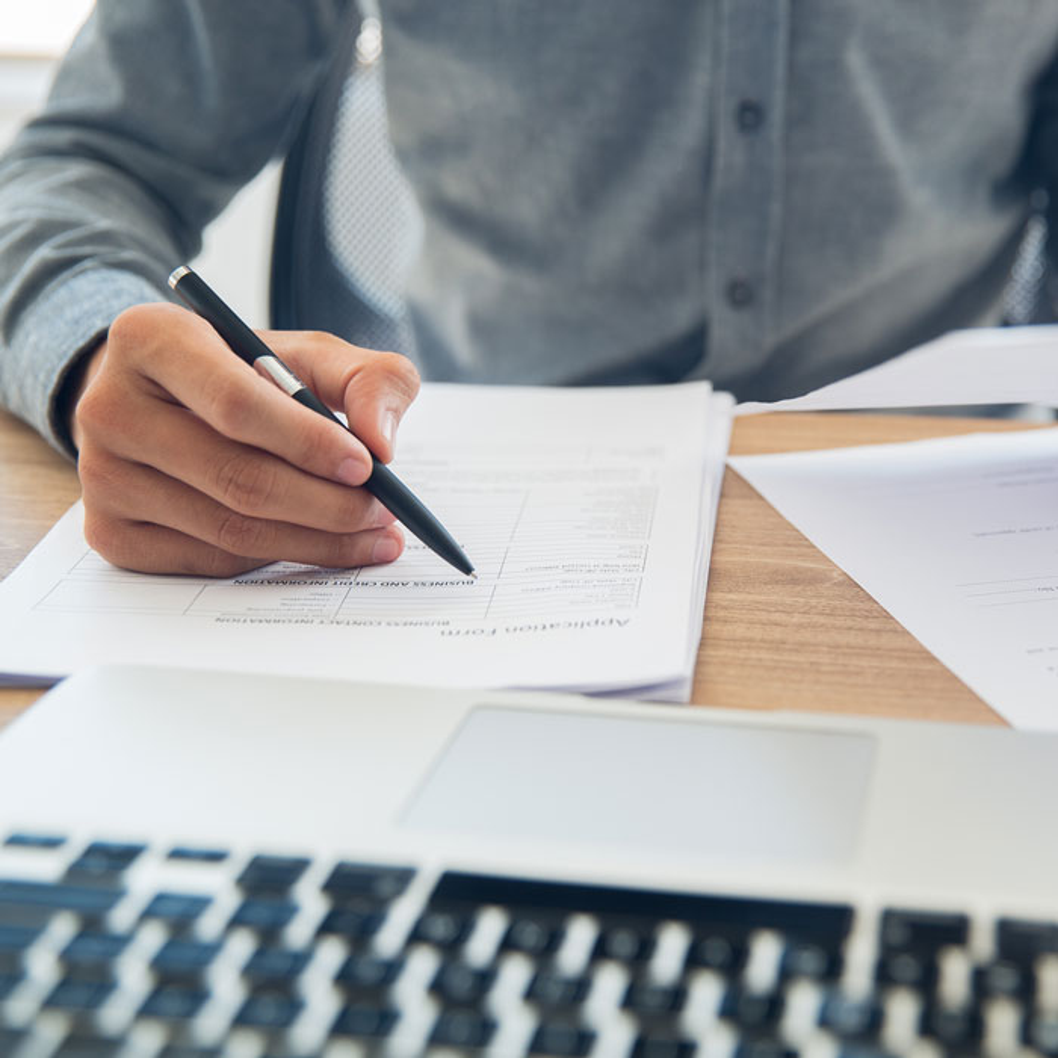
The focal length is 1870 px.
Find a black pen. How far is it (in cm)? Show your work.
Position in the image: (303, 395)
Edges: (176, 271), (472, 573)
Span in the image = sqrt((472 - 176)^2 + (573 - 271)^2) = 423 px
Actual span: about 13.2 cm
Depth = focal length * actual span / span in the image = 1870 * 13.2 / 423 = 58.4 cm
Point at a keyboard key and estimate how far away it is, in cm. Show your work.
Position in the image: (366, 881)
Edges: (324, 884), (411, 878)
Span in the image = sqrt((411 - 324)^2 + (884 - 878)^2) = 87 px
Actual span: about 1.9 cm
Depth = focal length * actual span / span in the image = 1870 * 1.9 / 87 = 40.8 cm
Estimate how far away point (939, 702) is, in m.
0.49
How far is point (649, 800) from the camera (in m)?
0.43
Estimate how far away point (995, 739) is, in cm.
45.8
